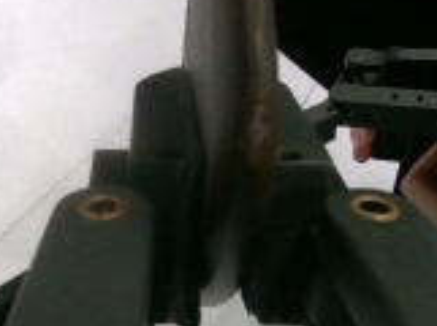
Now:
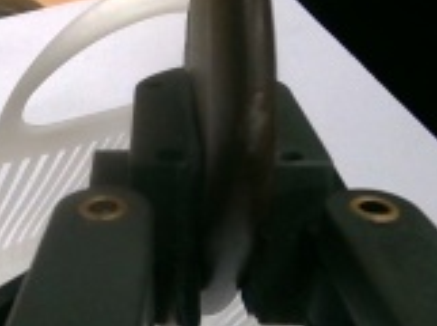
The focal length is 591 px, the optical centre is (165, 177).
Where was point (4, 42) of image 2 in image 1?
out of view
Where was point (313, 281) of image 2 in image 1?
on the gripper
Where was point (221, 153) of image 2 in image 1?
on the gripper
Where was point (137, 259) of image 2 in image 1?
on the gripper
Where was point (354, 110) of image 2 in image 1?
out of view
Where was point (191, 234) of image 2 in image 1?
on the gripper
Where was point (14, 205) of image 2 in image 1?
out of view
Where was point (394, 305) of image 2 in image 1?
on the gripper
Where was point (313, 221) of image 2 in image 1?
on the gripper
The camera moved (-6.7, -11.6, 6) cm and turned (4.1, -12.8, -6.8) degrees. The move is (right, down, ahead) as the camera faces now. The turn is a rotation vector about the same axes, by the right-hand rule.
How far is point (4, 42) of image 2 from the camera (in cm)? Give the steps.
Match in image 1: out of view, so can't triangulate
Estimated depth ≈ 32.9 cm
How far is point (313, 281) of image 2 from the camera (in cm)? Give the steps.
Match in image 1: it moves with the camera, so can't triangulate
Estimated depth ≈ 8.8 cm
